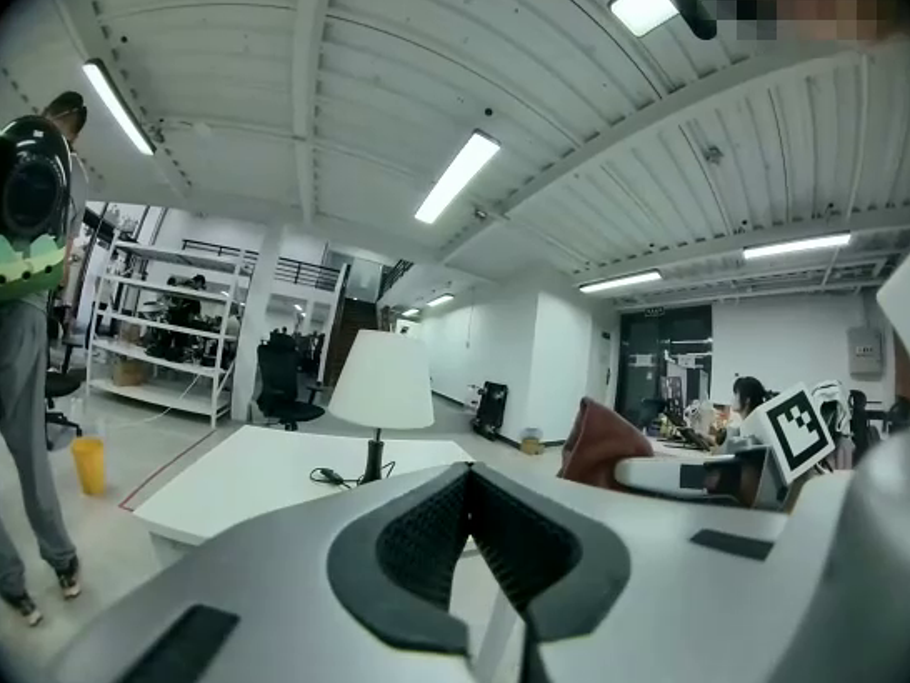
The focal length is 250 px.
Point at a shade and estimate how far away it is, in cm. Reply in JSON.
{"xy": [384, 387], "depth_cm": 43.7}
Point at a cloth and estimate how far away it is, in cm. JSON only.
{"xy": [602, 440], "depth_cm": 20.2}
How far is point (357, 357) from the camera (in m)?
0.455
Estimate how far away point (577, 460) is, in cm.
20.3
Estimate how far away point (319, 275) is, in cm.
655.6
